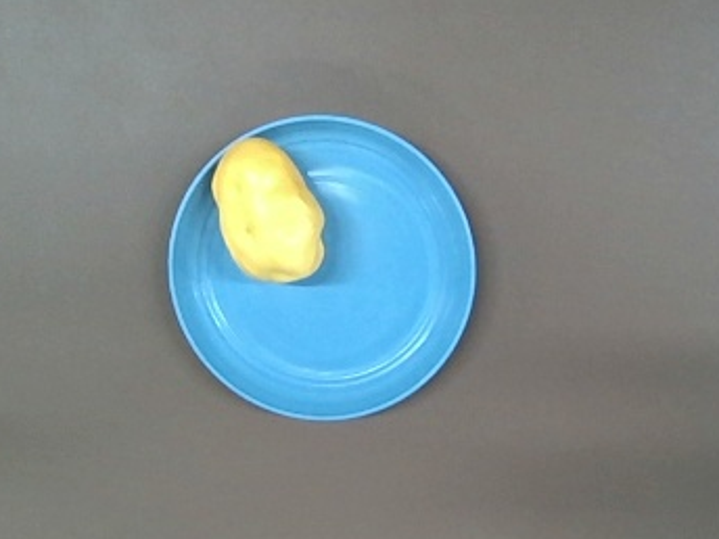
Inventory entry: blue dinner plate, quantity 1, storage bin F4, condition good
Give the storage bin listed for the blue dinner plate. F4
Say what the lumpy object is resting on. a blue plate
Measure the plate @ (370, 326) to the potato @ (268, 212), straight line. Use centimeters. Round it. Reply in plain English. Straight line: 11 centimeters.
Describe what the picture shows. A lumpy yellow object sits toward the upper left of a round blue plate on a plain grayish-brown surface.
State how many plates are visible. one
